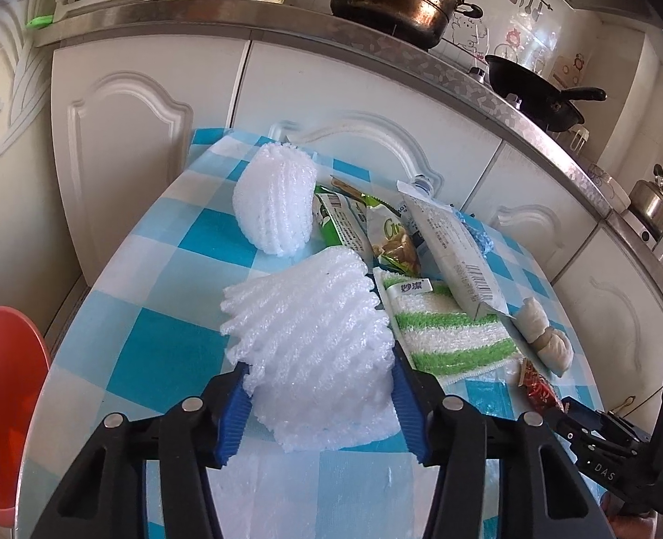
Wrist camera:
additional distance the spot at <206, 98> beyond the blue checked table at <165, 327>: 19cm
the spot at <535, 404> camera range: 19cm
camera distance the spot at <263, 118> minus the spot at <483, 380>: 16cm
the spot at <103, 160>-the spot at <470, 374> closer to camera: the spot at <470, 374>
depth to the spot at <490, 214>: 47cm
